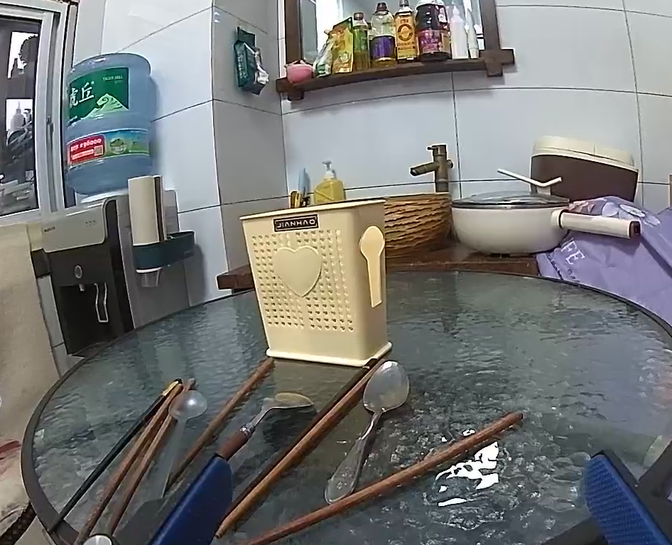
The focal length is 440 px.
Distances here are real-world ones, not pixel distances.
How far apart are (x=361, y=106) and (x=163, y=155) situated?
65.5 cm

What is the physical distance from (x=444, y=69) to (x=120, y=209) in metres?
1.017

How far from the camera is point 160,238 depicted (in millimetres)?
1048

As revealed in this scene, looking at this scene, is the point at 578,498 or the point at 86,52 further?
the point at 86,52

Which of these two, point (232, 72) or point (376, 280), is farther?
point (232, 72)

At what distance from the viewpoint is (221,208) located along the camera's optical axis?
1190 mm

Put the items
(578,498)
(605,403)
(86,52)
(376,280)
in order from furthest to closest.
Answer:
(86,52) → (376,280) → (605,403) → (578,498)

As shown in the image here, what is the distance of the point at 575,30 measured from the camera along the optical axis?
1.101 metres

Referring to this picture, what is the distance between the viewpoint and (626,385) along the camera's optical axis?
0.301 meters

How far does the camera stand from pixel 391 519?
20.7 centimetres

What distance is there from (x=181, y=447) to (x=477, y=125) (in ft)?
4.184

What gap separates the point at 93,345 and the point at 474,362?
44.18 inches

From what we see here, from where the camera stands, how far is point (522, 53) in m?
1.183

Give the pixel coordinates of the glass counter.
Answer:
(471,472)

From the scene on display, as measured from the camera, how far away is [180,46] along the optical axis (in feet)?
3.738

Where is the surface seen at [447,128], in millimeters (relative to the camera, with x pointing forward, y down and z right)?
(1319, -470, 339)

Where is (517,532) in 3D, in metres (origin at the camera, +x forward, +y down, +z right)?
(0.178, 0.130, 0.088)

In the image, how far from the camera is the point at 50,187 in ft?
3.820
